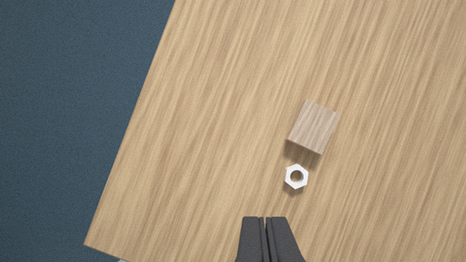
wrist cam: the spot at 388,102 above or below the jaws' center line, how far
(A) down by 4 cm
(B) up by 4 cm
B
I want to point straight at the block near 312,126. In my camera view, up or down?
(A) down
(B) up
B
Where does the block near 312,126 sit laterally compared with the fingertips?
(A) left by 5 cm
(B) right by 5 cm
B
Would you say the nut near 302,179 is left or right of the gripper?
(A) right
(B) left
A
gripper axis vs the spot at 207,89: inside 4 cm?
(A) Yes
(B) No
B
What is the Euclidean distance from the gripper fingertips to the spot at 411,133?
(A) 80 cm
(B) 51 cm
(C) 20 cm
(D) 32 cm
C
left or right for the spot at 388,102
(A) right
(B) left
A
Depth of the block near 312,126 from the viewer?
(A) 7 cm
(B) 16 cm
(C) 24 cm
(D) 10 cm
C
